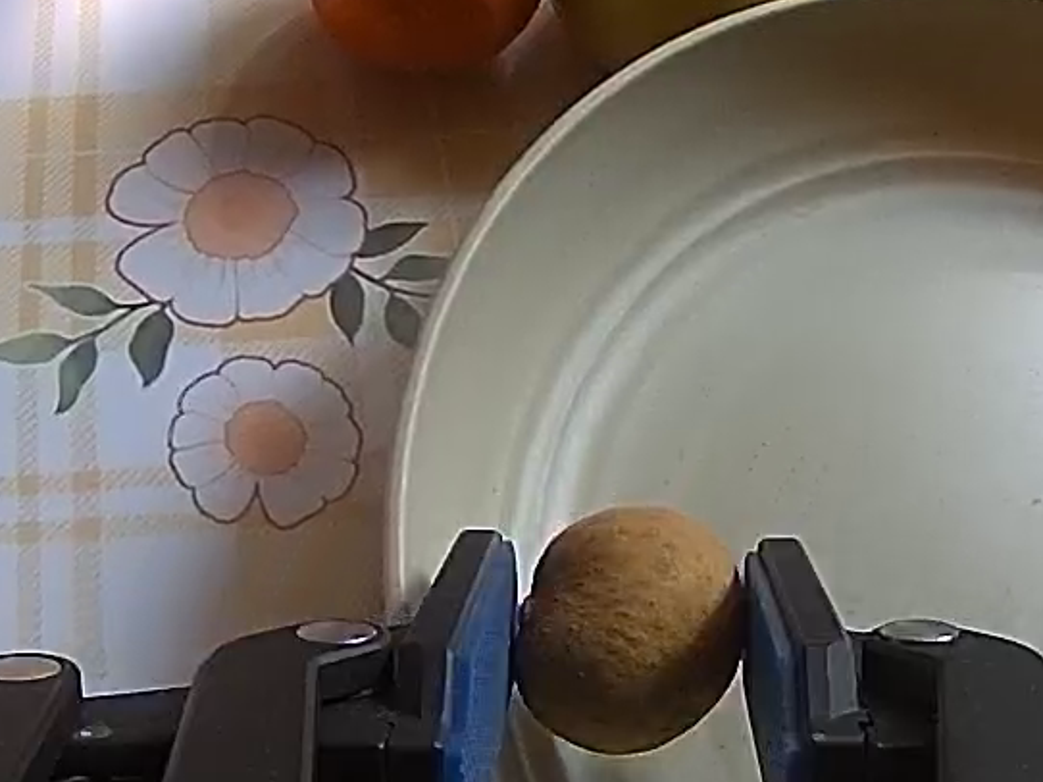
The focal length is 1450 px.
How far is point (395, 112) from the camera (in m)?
0.230
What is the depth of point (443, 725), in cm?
9.9
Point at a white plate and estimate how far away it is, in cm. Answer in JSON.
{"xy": [993, 291], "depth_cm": 22.3}
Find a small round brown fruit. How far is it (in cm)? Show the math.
Pixel: (630, 623)
Endpoints: (629, 507), (629, 754)
Size in the image = 754 − 507 = 247 px
Real size ≈ 2.5 cm
Distance from the camera = focal length × real size ÷ size in the image = 1450 × 2.5 ÷ 247 = 14.7 cm
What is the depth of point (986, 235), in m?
0.229
